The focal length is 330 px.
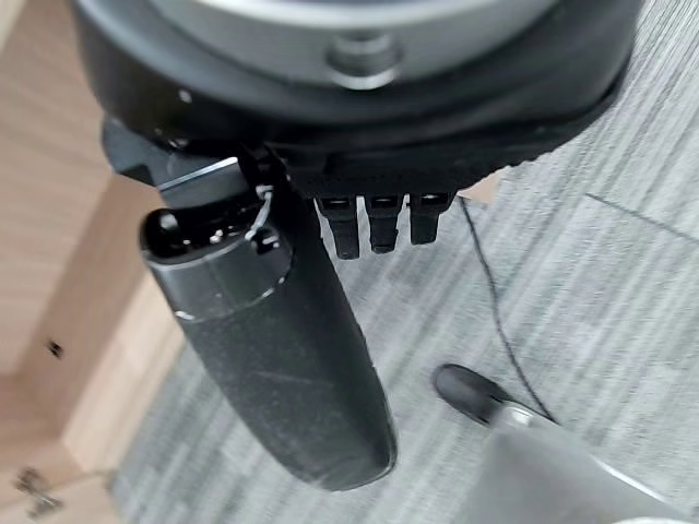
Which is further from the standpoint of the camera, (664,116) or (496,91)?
(664,116)

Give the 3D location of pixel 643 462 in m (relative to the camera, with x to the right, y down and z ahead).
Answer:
(0.421, 0.268, 0.465)

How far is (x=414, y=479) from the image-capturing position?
554 mm

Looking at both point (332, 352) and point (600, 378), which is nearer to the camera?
point (332, 352)

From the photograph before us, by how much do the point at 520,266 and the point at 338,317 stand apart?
543mm

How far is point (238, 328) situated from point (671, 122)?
0.71 meters

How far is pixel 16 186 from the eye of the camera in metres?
0.60

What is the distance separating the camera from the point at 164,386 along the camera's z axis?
28.86 inches

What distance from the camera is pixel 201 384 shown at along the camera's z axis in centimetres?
70.0

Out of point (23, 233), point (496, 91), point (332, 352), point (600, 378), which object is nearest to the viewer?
point (496, 91)

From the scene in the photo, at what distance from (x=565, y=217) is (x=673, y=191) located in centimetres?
14.6

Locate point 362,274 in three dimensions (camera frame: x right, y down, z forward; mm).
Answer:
(28, 3, 620)

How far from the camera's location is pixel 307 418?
78 millimetres

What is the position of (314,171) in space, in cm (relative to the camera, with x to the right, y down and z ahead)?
(-0.7, -2.0, 6.7)

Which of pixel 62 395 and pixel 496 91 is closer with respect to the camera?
pixel 496 91

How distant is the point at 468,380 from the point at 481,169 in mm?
535

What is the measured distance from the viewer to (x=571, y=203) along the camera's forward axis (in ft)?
1.73

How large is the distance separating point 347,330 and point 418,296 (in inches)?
20.41

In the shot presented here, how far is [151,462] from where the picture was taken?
725mm

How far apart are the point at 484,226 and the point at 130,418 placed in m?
0.81

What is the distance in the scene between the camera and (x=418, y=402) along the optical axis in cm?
56.6

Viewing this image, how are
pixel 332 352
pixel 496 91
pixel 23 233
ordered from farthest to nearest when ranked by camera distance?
pixel 23 233
pixel 332 352
pixel 496 91

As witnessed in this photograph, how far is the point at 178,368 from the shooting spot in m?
0.72
